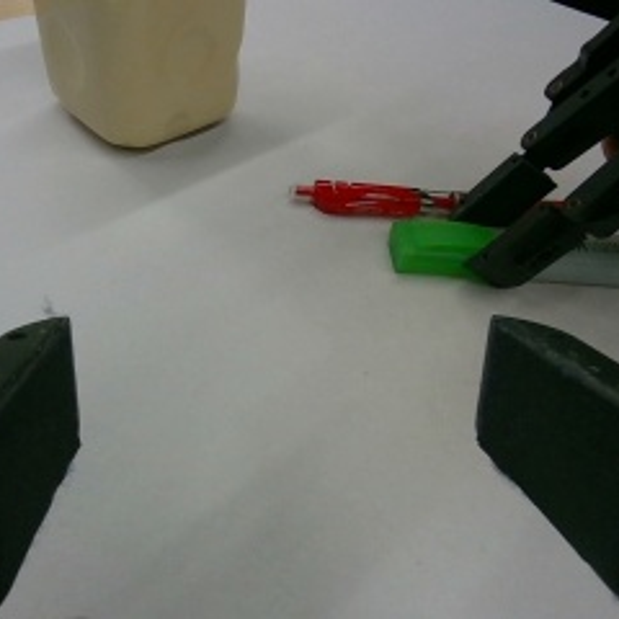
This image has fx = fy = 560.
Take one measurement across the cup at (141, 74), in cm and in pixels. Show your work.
True span ≈ 9.9 cm
Edge pixels: (47, 74), (238, 74)
Span in the image = 238 − 47 = 191 px
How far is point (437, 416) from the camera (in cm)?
19.3
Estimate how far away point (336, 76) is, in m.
0.368
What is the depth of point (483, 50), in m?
0.416
